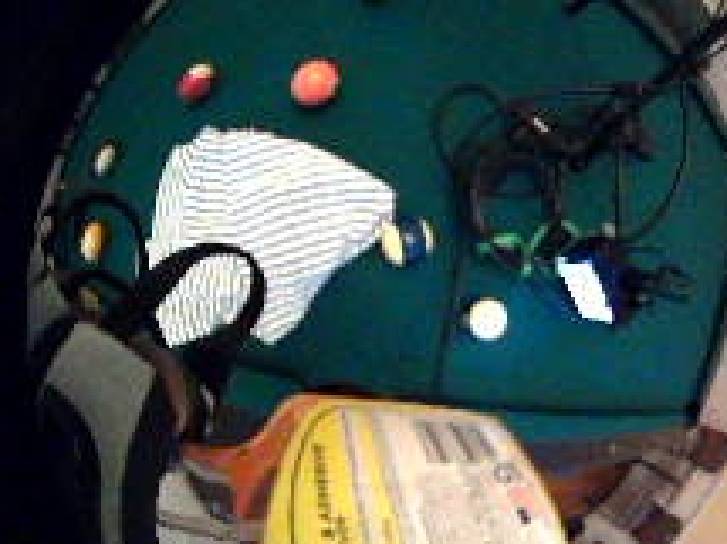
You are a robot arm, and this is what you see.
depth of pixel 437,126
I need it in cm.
about 32.2 cm
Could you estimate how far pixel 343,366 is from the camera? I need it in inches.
about 12.8 in
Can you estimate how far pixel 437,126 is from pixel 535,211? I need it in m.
about 0.193 m
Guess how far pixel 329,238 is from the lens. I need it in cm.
about 28.4 cm
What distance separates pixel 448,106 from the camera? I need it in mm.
about 329 mm
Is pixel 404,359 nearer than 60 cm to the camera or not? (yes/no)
yes
